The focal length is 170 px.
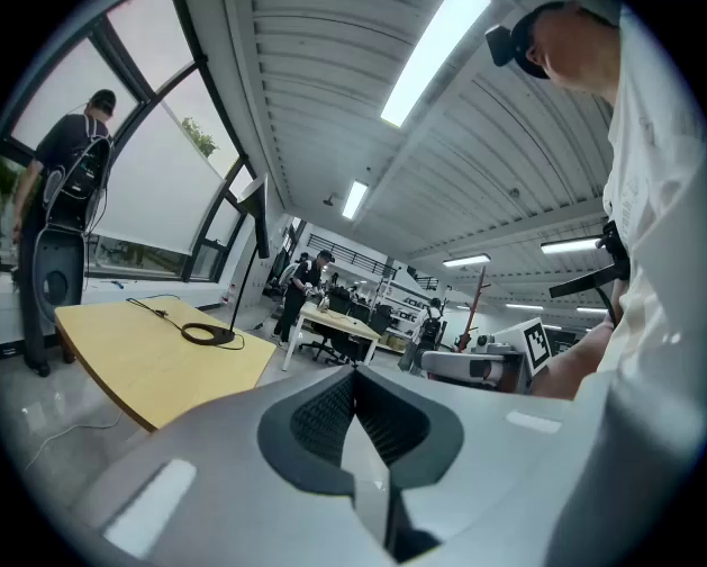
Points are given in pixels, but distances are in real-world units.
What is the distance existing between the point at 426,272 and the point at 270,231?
13.423 feet

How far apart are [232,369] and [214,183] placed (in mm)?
2723

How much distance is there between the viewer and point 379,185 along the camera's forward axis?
7.385 ft

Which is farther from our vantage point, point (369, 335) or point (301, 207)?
point (301, 207)

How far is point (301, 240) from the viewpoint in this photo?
5.047 m

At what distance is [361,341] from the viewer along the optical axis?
204.1cm

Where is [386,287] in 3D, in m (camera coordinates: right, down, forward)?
(0.849, 0.103, 4.370)

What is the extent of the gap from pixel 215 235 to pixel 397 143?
3.048 m

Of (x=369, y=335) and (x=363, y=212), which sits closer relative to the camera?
(x=369, y=335)

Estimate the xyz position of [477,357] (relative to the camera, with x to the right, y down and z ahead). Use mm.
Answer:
(148, 88, 168)

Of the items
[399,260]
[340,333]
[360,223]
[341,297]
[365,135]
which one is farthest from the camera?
[399,260]

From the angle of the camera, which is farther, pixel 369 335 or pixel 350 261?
pixel 350 261

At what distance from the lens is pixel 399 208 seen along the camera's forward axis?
291.2 cm

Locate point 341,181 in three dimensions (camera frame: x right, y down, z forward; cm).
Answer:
(-21.4, -179.4, 271.6)

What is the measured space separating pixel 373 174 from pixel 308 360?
9.630 ft

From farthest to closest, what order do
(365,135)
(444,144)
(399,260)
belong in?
(399,260)
(365,135)
(444,144)

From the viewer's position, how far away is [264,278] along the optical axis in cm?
357.9

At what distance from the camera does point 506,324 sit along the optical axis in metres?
3.946

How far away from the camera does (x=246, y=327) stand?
2.433 m

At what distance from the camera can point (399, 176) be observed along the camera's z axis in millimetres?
2135

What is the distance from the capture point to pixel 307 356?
245.9cm

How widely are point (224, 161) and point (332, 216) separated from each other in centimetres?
280.8

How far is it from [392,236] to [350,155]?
2.425 m
